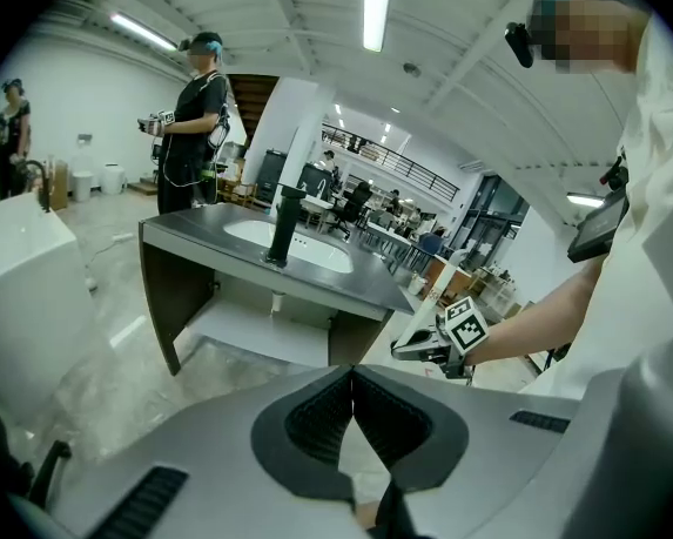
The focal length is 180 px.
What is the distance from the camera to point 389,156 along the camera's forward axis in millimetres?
5808

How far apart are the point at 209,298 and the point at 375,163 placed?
6.86 metres

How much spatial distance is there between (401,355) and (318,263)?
0.37 m

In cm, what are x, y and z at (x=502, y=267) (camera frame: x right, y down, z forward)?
(400.3, -10.7, 331.5)

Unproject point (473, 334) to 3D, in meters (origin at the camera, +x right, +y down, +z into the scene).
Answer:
(0.247, 0.115, 0.257)

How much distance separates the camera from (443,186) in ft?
18.33

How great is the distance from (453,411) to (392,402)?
2.7 centimetres

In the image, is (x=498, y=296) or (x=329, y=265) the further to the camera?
(x=498, y=296)

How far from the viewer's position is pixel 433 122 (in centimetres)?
199.5

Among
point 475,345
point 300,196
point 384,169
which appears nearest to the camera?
point 475,345

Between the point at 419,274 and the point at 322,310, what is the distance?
8.585ft

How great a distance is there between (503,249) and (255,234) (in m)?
5.28

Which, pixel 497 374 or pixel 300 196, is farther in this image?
pixel 497 374

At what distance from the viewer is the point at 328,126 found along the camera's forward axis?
556.1 centimetres

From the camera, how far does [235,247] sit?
16.50 inches

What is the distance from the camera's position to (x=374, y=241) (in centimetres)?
354.9

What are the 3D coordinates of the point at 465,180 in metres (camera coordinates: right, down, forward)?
(4.487, -3.233, 5.036)

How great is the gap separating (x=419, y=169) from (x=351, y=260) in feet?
22.25

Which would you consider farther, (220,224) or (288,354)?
(288,354)

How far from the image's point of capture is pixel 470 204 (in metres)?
4.96

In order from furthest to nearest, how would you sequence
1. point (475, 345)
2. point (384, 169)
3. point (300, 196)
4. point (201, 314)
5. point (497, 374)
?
point (384, 169), point (497, 374), point (201, 314), point (300, 196), point (475, 345)

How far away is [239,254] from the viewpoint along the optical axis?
0.40 meters

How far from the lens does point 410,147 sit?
16.766ft
